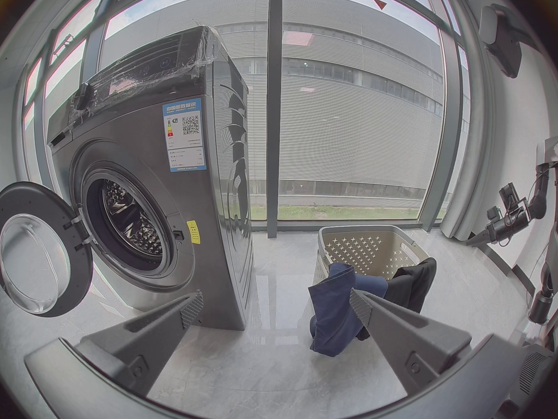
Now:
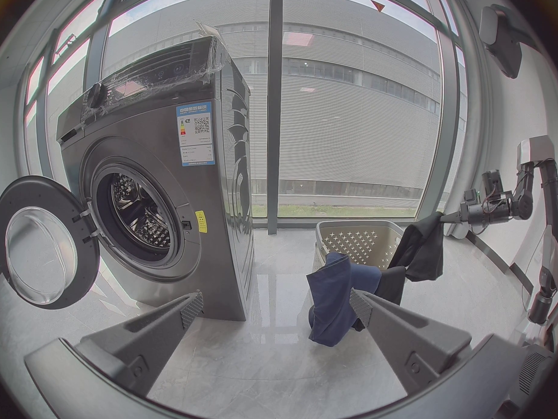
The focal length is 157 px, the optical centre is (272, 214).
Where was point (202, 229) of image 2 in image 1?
[194, 240]
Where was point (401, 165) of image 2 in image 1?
[404, 166]
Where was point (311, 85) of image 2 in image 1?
[311, 85]
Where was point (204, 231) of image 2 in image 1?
[197, 242]
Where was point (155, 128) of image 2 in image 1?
[141, 129]
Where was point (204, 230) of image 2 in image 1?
[197, 241]
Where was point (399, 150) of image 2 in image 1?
[402, 151]
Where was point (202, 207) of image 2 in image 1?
[194, 217]
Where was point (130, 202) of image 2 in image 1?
[125, 206]
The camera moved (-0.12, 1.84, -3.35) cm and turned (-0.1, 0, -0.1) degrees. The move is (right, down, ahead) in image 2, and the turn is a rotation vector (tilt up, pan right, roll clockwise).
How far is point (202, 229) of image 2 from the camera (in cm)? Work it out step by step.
Same point in image 1: (194, 240)
Lens distortion: too large to triangulate
Depth by eye ≈ 33.1 cm
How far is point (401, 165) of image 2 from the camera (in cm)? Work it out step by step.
Same point in image 1: (404, 166)
Lens distortion: too large to triangulate
Depth by eye ≈ 104.4 cm
